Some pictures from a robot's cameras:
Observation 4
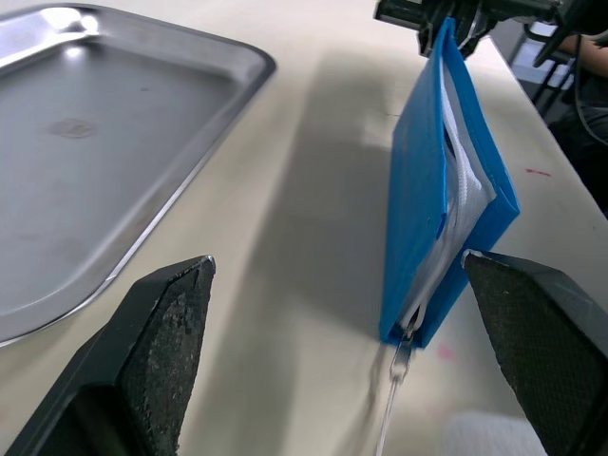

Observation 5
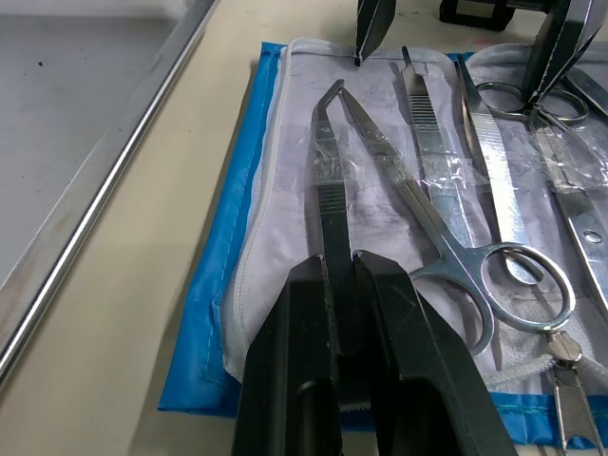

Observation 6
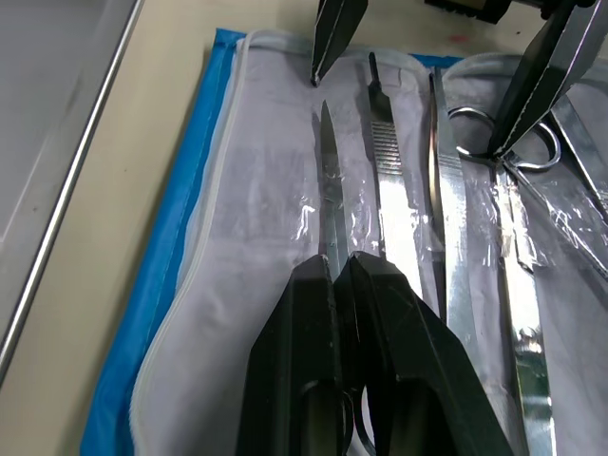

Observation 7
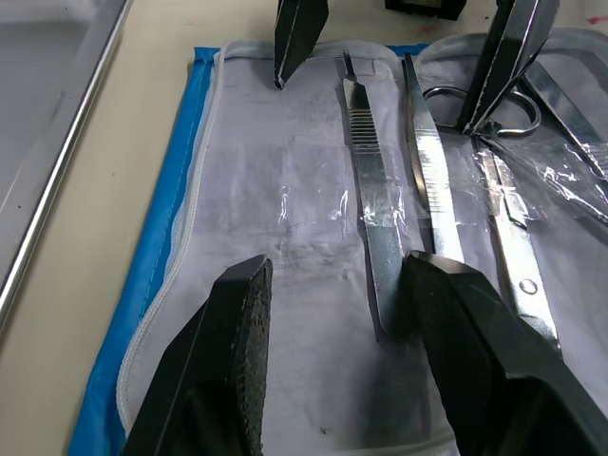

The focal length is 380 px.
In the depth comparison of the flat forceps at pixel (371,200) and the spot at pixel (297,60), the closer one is the flat forceps at pixel (371,200).
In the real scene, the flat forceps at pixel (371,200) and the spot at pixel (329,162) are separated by 0.9 in, point to point.
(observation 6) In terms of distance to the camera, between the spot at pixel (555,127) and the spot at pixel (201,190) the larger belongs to the spot at pixel (555,127).
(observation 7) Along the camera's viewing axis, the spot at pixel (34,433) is 3.7 in out.
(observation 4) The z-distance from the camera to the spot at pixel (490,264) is 3.6 in.
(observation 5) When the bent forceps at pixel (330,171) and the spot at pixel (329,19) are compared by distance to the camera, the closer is the bent forceps at pixel (330,171).
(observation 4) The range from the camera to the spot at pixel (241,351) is 5.9 in.
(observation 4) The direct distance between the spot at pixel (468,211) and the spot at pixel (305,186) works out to 4.8 in.
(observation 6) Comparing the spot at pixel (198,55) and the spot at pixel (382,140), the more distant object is the spot at pixel (198,55).
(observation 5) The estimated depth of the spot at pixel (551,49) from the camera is 5.6 in.
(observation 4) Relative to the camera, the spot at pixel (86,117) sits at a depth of 10.2 in.
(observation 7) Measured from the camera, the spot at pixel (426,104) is 5.5 in away.
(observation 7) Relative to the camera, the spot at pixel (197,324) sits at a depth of 2.7 in.
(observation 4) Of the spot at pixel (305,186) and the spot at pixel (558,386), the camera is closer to the spot at pixel (558,386).
